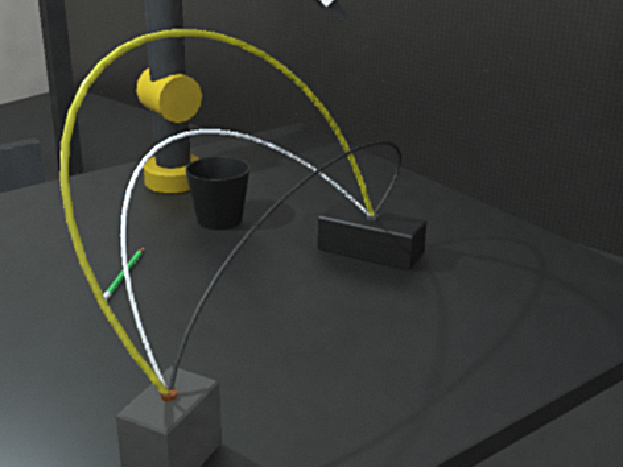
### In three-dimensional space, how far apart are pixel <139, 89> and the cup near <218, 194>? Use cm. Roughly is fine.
24

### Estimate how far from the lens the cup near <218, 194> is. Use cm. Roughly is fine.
111

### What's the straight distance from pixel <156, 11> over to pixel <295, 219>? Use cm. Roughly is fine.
35

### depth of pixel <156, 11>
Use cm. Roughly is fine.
115

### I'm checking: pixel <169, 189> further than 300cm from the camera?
No

